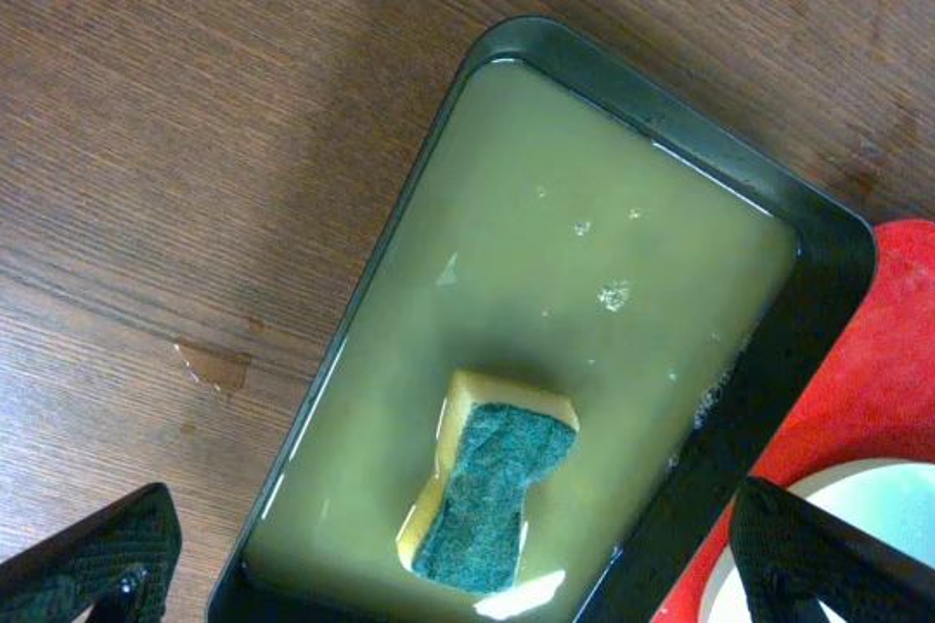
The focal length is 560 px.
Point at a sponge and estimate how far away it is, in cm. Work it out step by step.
Pixel: (509, 424)
Edge pixels: (452, 585), (522, 384)
Size in pixels = √((522 − 452)² + (585 − 384)²) = 213 px
Actual size ≈ 9.3 cm
Depth = focal length × actual size / size in pixels = 560 × 9.3 / 213 = 24.5 cm
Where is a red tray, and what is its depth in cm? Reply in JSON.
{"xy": [904, 398], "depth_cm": 29.7}
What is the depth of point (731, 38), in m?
0.234
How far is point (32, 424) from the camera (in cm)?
23.0
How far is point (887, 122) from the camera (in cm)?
25.5
